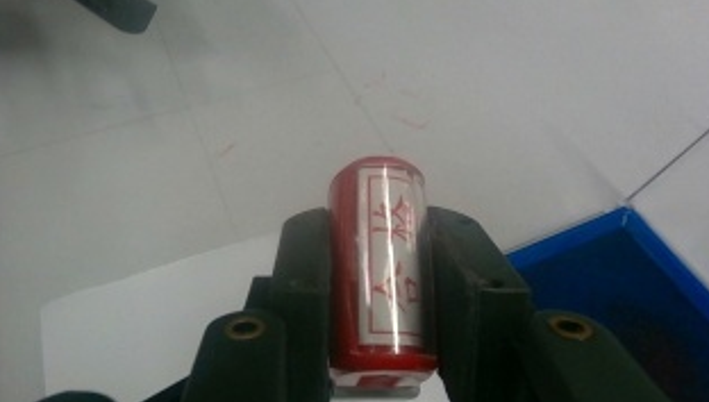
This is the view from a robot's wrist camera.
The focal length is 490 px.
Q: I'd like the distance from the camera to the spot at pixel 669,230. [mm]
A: Approximately 244 mm.
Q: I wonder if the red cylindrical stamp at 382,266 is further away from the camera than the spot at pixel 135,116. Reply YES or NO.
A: NO.
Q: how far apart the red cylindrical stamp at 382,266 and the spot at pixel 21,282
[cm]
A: Roughly 19.2 cm in a straight line.
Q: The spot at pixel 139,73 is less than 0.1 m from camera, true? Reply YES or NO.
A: NO.
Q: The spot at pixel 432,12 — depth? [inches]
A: Approximately 13.5 in.
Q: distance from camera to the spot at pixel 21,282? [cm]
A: It's about 20.7 cm away.
